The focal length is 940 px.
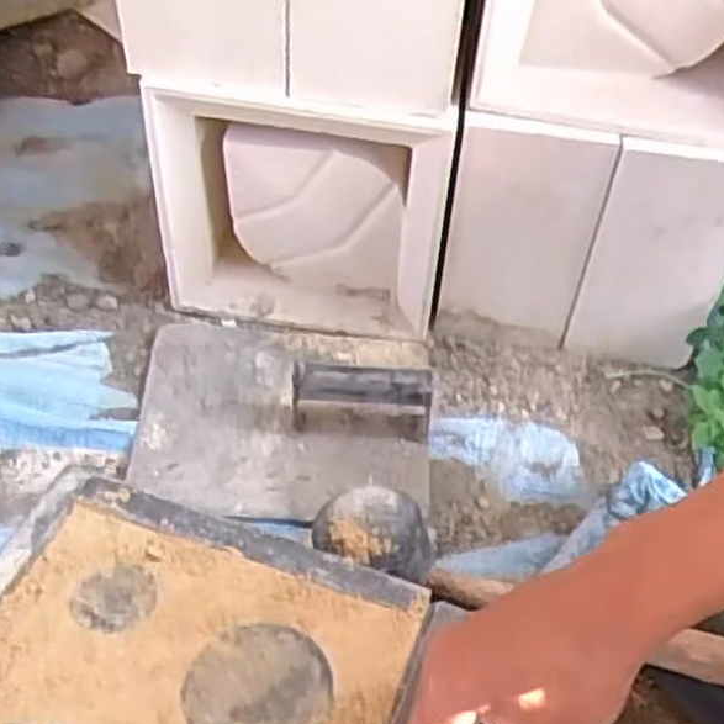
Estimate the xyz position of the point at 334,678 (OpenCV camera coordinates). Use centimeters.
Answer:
(-1.3, 15.4, 45.5)

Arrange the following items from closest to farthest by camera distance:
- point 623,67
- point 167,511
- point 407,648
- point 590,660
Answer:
point 590,660 < point 407,648 < point 167,511 < point 623,67

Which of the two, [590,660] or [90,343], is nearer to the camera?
[590,660]

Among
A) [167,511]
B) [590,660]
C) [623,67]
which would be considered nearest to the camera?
[590,660]

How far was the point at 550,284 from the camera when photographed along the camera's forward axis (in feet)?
2.257

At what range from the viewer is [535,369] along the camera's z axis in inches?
28.98

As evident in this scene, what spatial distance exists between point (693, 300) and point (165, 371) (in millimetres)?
392

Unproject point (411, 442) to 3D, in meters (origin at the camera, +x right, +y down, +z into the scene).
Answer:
(0.036, 0.059, 0.686)

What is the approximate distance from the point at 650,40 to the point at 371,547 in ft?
1.165

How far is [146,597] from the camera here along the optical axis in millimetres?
483

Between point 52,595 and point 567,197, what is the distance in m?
0.398

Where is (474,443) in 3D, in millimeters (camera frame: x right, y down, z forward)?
(82, 60, 683)

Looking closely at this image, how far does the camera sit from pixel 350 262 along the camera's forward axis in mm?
720

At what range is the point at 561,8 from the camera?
576 mm

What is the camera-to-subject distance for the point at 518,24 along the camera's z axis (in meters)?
0.581

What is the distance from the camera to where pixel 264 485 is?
653 millimetres

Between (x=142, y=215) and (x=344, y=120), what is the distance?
278mm

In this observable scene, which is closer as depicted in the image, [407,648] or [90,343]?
[407,648]

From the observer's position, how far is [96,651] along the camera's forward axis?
463 mm

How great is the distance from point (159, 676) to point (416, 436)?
292mm

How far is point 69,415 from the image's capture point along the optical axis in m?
0.669

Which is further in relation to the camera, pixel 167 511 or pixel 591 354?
pixel 591 354

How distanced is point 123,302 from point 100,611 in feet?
1.065
